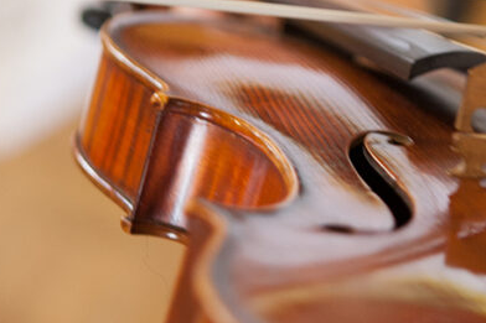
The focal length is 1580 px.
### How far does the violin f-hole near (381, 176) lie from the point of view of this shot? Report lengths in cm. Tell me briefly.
Around 39.1 centimeters.

